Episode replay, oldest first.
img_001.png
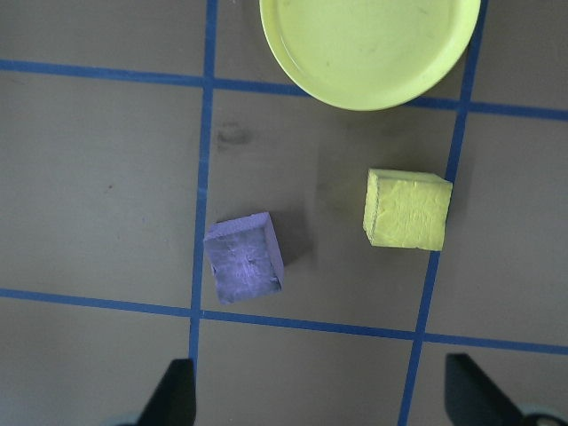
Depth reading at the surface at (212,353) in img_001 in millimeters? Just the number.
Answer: 451
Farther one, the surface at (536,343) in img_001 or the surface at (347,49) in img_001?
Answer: surface at (536,343) in img_001
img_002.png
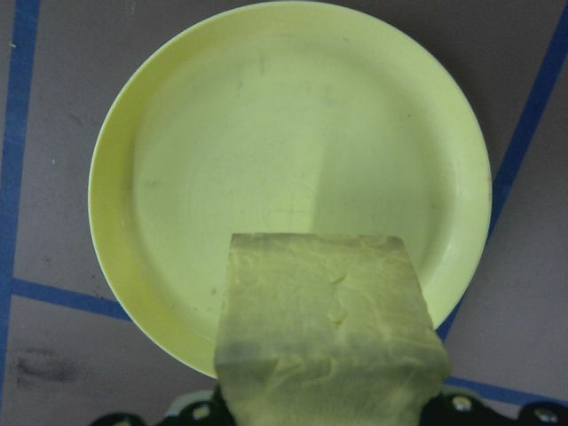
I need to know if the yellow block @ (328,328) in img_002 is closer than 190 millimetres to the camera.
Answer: yes
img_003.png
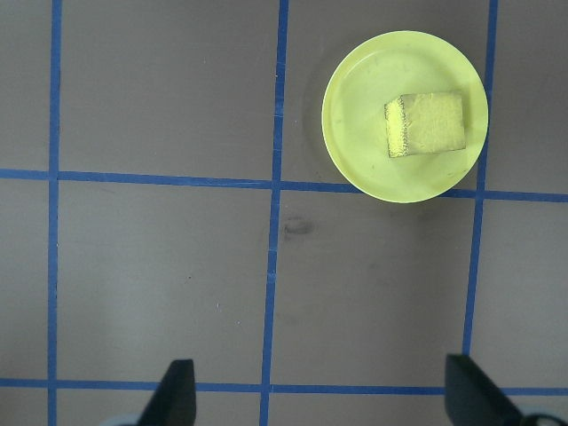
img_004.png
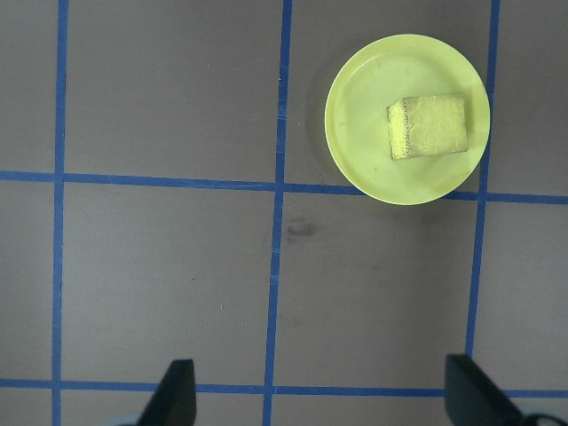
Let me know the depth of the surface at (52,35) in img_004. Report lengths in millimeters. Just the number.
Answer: 441
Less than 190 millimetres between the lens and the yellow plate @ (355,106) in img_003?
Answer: no
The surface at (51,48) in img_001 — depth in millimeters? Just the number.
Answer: 384
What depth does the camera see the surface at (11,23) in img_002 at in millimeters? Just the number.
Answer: 181
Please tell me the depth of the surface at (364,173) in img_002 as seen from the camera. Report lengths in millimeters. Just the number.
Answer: 202
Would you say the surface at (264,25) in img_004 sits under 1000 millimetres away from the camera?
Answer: yes
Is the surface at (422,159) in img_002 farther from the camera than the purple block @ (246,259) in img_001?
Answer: no
